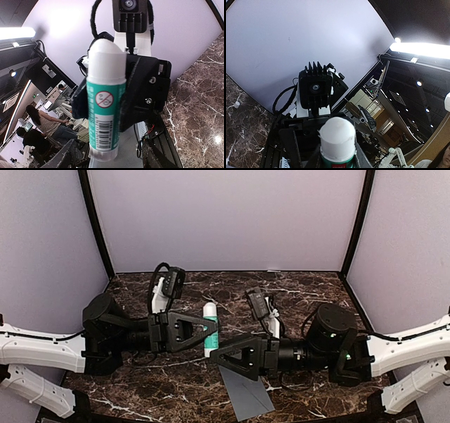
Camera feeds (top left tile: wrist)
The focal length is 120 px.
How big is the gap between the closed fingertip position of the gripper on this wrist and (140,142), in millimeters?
456

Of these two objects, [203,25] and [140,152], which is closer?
[140,152]

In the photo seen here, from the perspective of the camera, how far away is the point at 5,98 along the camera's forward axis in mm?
3280

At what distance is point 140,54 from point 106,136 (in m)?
0.105

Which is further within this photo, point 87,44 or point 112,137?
point 87,44

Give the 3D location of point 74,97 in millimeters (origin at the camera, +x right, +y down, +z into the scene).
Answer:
(-19, 7, 66)

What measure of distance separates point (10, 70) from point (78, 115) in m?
4.097

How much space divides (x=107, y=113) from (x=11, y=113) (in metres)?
5.328

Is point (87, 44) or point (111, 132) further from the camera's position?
point (87, 44)

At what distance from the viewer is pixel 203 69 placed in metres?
0.459

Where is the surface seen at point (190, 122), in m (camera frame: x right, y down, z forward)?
(0.296, 0.137, 0.353)

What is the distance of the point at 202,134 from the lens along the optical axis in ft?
0.908

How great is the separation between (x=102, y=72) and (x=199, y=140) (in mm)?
400

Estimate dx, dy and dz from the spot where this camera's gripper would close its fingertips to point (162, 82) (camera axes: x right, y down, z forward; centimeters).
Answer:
(5.8, -5.3, 2.9)

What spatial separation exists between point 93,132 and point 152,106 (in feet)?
0.241

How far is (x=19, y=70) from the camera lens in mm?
3466

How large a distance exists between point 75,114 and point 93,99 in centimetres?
1.5

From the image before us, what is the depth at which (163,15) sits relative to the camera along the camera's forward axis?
1.735 ft

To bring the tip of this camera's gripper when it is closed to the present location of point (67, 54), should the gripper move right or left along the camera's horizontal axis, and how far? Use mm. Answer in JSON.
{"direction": "left", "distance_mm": 234}

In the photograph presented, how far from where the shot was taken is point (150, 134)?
0.465 meters

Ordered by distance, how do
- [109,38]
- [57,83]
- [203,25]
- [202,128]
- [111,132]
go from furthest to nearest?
[57,83] > [203,25] > [202,128] > [109,38] > [111,132]

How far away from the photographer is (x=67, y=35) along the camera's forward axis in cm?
60.5

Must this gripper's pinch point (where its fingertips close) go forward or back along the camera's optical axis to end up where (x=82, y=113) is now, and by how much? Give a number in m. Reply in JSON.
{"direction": "back", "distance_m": 0.022}

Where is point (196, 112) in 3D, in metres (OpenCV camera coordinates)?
(0.326, 0.105, 0.356)

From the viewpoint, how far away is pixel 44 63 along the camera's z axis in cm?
78.0

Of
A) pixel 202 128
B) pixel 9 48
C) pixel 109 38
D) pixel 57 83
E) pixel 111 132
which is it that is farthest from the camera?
pixel 57 83

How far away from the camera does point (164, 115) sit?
0.488 meters
